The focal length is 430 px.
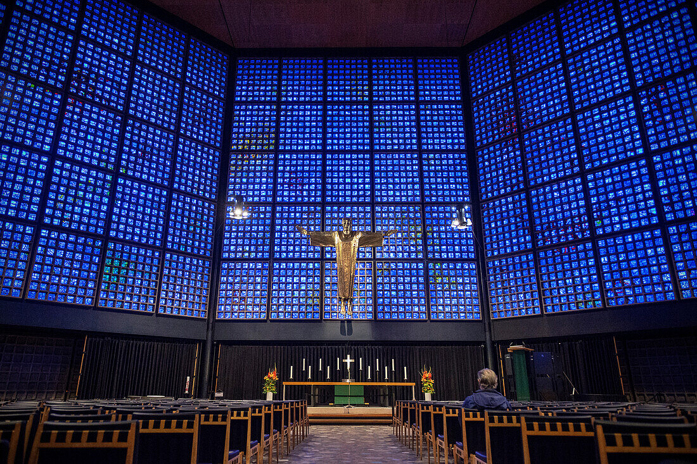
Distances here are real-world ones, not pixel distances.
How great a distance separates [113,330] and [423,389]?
406 inches

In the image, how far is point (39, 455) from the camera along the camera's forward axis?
8.13 ft

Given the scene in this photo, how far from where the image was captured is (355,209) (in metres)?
17.5

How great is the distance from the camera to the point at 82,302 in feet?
44.2

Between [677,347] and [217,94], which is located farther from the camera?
[217,94]

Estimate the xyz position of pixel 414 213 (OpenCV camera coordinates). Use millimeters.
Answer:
(2712, -778, 17406)

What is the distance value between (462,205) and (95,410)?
50.0 ft

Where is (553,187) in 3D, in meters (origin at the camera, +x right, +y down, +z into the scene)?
(7.47, -1.62, 15.49)

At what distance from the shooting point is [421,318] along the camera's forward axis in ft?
53.3

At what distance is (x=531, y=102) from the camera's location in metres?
16.7

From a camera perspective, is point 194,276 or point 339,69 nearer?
point 194,276

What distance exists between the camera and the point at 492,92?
17938 millimetres

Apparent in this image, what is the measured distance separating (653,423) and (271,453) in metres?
4.46

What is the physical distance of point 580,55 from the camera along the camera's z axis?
627 inches

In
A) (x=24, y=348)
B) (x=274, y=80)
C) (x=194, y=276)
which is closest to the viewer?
(x=24, y=348)

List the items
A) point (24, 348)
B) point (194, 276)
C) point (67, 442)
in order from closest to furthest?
1. point (67, 442)
2. point (24, 348)
3. point (194, 276)

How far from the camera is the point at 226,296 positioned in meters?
16.4

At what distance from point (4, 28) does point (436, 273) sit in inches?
658

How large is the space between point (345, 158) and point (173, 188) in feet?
23.0

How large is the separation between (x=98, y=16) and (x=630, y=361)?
876 inches

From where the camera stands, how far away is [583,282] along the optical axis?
46.8 feet

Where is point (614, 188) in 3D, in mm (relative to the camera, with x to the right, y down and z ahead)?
(8850, -1452, 14117)

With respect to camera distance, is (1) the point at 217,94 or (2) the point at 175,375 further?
(1) the point at 217,94
